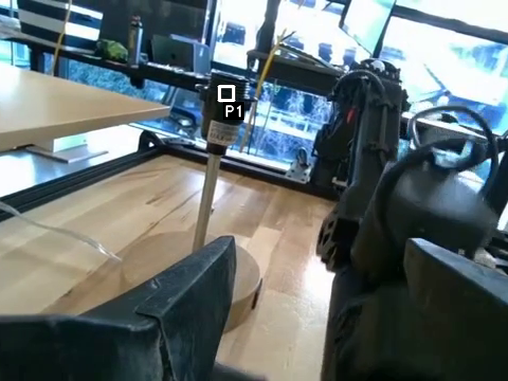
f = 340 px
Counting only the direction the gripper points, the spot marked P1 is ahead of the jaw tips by 20.6 centimeters.
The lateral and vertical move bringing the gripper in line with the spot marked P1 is 6.0 centimeters to the left and 3.6 centimeters up.
